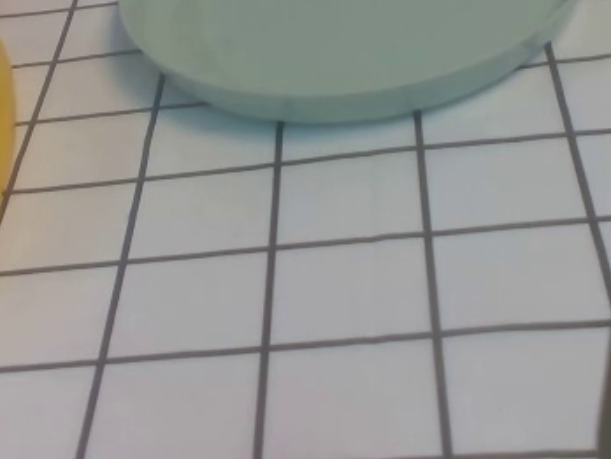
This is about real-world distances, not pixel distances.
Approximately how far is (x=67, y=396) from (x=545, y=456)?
14.4cm

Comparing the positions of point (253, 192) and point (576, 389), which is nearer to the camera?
point (576, 389)

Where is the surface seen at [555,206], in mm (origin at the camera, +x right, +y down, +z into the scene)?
(83, -8, 358)

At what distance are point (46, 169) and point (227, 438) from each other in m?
0.162

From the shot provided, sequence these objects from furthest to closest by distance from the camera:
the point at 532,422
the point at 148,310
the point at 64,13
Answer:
the point at 64,13 > the point at 148,310 > the point at 532,422

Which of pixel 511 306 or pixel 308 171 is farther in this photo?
pixel 308 171

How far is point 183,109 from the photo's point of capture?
438mm

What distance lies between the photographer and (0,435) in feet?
1.065

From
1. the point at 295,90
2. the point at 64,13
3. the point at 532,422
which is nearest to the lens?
the point at 532,422

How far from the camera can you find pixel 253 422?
31.2 cm

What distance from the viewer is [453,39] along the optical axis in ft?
1.433

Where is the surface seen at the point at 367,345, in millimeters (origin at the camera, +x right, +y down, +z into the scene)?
(19, 35, 327)

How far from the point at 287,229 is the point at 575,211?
97 mm

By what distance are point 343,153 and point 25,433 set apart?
153 mm

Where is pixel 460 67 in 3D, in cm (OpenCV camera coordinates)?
(5.7, -6.0, 39.3)

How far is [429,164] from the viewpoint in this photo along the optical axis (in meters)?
0.386

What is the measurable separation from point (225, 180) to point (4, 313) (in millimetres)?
93

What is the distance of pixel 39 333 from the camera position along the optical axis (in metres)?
0.353

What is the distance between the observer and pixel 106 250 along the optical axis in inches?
14.91

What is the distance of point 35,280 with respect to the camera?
37.3 centimetres

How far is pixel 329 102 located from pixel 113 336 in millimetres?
119

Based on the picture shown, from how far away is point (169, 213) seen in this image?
0.389 meters

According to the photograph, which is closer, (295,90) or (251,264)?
(251,264)
